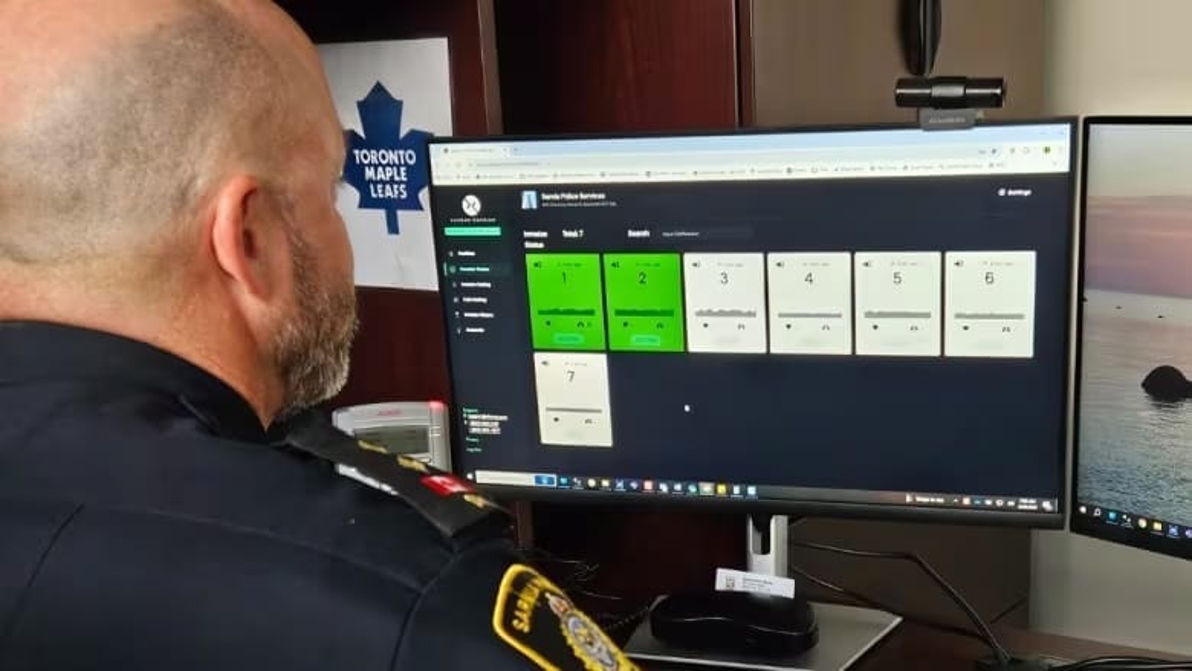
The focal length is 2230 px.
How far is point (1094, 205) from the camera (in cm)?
198.5
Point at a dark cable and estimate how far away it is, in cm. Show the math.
Position in the image: (932, 576)
Opposite edges: (790, 541), (1012, 658)
Span in pixels = sqrt((1012 - 790)**2 + (658 - 541)**2) = 251 px
Actual span ~ 23.6 cm
Depth = focal length * actual span / span in pixels = 2230 * 23.6 / 251 = 209.7 cm
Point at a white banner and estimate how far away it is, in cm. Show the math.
Position in the image: (390, 152)
Opposite edges: (387, 42), (393, 286)
Span in pixels = sqrt((393 - 387)**2 + (286 - 42)**2) = 244 px
Actual span ~ 25.2 cm
Depth = focal length * actual span / span in pixels = 2230 * 25.2 / 244 = 230.3 cm
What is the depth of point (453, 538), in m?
1.62
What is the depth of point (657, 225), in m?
2.06
